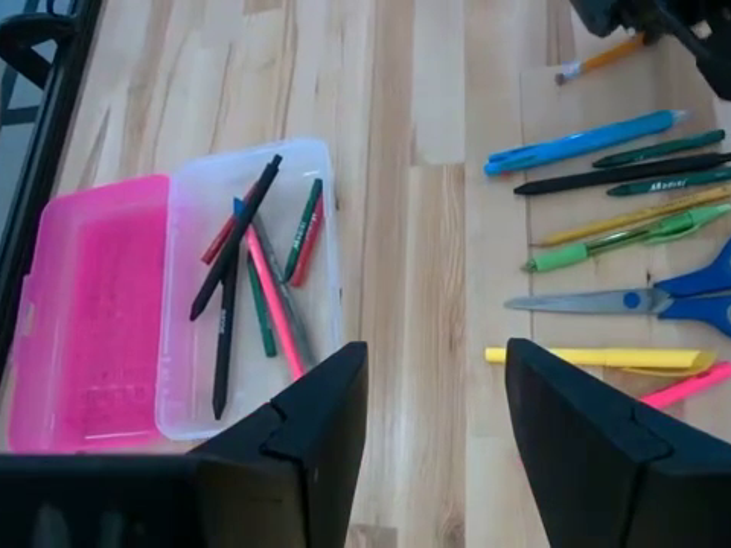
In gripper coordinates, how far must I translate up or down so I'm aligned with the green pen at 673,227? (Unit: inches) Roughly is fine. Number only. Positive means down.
1

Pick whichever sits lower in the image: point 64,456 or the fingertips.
point 64,456

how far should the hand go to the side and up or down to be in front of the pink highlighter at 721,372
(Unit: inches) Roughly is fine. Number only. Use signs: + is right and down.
[7, 4]

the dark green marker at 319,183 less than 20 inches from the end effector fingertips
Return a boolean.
true

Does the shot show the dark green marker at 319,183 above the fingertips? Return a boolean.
true

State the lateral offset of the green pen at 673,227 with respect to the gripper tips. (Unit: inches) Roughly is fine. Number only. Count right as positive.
7

